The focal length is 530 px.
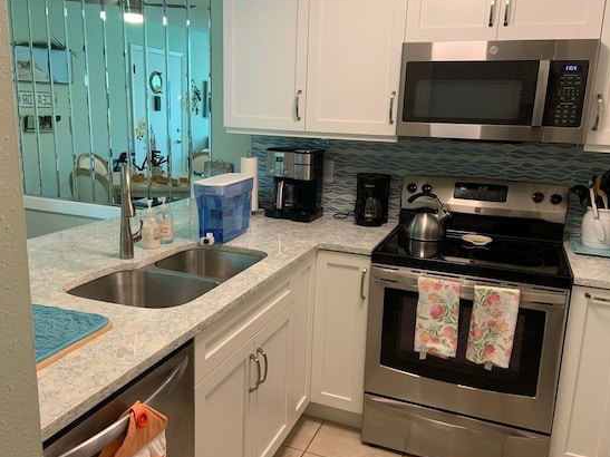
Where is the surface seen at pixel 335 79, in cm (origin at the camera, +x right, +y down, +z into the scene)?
(14, -68, 243)

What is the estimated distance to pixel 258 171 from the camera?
119 inches

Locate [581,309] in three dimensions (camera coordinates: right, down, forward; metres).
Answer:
(1.04, 0.30, 2.01)

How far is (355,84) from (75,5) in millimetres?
2772

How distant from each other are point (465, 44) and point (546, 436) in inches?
63.3

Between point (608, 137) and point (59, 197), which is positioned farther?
point (59, 197)

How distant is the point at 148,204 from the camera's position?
213cm

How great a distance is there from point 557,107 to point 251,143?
1587mm

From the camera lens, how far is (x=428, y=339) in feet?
6.98

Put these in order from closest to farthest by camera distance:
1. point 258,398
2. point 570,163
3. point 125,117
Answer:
point 258,398 < point 570,163 < point 125,117

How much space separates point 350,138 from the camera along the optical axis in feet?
8.16

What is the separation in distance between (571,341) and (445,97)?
1.09 meters

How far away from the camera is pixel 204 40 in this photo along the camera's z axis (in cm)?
309

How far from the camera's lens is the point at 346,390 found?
8.12 ft

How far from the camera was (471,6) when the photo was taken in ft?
7.05

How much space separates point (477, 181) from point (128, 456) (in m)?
1.94

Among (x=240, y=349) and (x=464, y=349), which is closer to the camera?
(x=240, y=349)

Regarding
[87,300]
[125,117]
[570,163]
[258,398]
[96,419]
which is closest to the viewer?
[96,419]

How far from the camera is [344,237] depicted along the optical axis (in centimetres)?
241

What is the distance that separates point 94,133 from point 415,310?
9.55 ft

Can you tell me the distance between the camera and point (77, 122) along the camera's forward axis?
399 cm

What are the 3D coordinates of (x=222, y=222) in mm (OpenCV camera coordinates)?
(-350, -26, 2251)

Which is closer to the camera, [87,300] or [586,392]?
[87,300]
